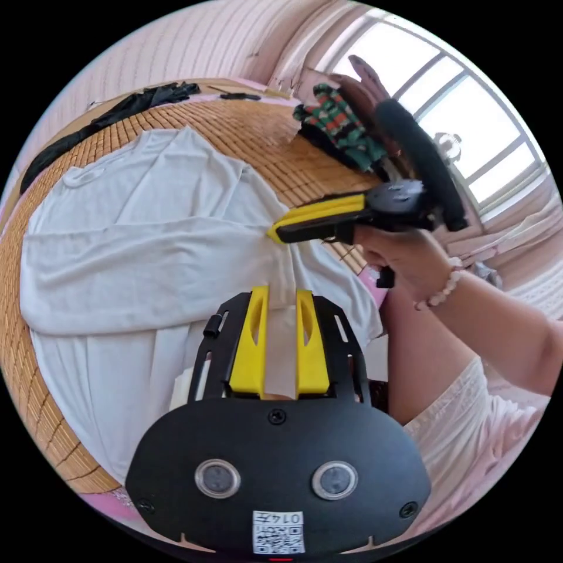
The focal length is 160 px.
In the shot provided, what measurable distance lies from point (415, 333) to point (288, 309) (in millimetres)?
298

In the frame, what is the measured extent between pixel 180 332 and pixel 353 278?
279 mm

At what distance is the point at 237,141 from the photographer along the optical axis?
332 mm

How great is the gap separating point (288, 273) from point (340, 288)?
0.323ft

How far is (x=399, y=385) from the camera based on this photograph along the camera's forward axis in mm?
267

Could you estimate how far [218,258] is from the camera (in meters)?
0.21

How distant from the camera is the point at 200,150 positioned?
0.884ft

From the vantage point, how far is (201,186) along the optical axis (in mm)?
233

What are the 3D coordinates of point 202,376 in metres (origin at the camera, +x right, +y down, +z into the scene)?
(-0.037, 0.040, 0.063)

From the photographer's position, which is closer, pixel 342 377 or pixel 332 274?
pixel 342 377

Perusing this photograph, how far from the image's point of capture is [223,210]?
0.757ft

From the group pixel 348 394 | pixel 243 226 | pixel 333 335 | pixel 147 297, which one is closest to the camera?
pixel 348 394

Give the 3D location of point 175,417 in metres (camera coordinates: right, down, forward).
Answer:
(-0.039, 0.047, 0.041)

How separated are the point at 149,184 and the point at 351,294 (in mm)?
413

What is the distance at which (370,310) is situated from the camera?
0.29 meters

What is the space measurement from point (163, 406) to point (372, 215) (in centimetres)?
27.0

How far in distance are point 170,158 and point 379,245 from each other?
1.361 ft

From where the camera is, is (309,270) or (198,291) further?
(309,270)

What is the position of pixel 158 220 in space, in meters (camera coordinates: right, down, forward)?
(-0.184, -0.098, 0.190)

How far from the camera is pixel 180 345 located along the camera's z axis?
6.15 inches

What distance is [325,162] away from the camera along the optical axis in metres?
0.44

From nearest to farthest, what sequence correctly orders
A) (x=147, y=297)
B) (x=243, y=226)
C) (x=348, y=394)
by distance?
(x=348, y=394), (x=147, y=297), (x=243, y=226)

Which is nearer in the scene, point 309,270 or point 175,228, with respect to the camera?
point 175,228
